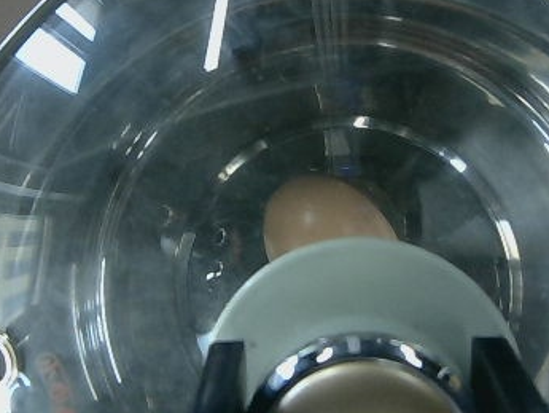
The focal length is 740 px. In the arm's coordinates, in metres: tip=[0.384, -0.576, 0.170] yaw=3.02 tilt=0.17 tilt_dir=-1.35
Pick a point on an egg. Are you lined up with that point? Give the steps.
Egg: pixel (317, 208)
Spot straight below the gripper: (357, 380)
Gap right in the image ≈ -0.012 m
Gap up in the image ≈ 0.031 m
Image right, in the arm's axes = (cos(yaw), sin(yaw)) = (cos(3.02), sin(3.02)) = (-0.993, 0.121)
Image up, in the arm's axes = (-sin(yaw), cos(yaw)) = (-0.121, -0.993)
Move = gap right · image right + gap up · image up = -0.012 · (-0.993, 0.121) + 0.031 · (-0.121, -0.993) = (0.008, -0.032) m
New position = tip + move = (0.384, -0.576) + (0.008, -0.032) = (0.392, -0.608) m
Length of the move = √(0.008² + (-0.032)²) = 0.033 m
Lined up (within 0.02 m)? 0.033 ≥ 0.02, so no
